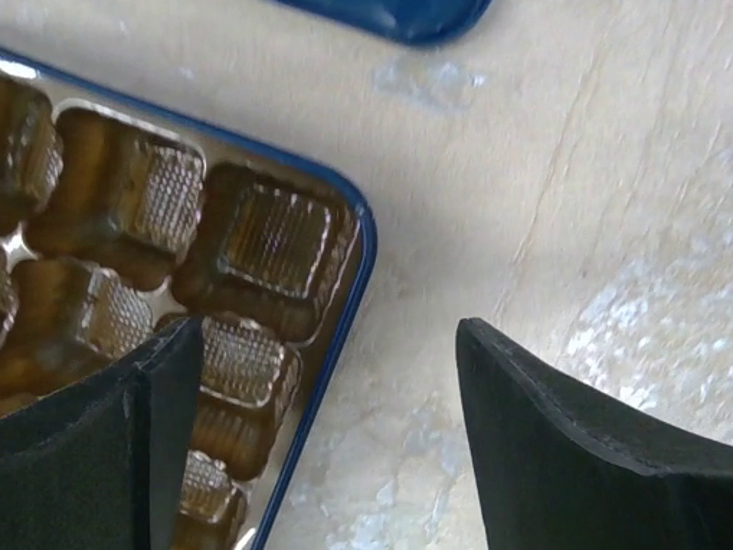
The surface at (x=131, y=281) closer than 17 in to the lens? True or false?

true

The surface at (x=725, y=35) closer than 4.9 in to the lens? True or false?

false

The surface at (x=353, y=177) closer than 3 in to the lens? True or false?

false

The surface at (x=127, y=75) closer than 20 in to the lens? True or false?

true

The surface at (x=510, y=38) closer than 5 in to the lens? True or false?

false

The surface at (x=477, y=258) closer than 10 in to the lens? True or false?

true

